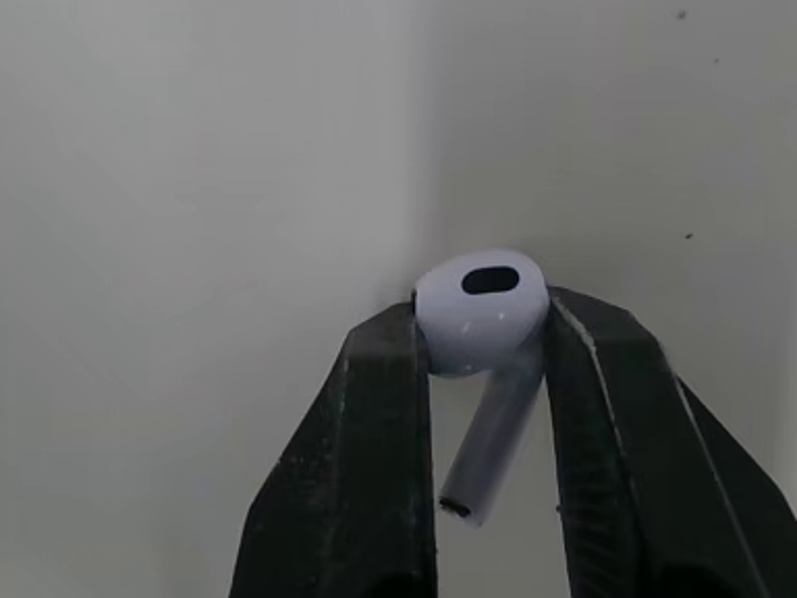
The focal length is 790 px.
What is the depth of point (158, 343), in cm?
10.9
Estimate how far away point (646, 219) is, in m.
0.10
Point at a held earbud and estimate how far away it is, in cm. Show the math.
Position in the image: (480, 314)
Endpoints: (475, 253), (503, 476)
Size in the image = sqrt((503 - 475)^2 + (476 - 253)^2) = 225 px
Actual size: about 2.8 cm
Depth = focal length * actual size / size in the image = 790 * 2.8 / 225 = 9.8 cm
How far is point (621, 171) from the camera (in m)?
0.10
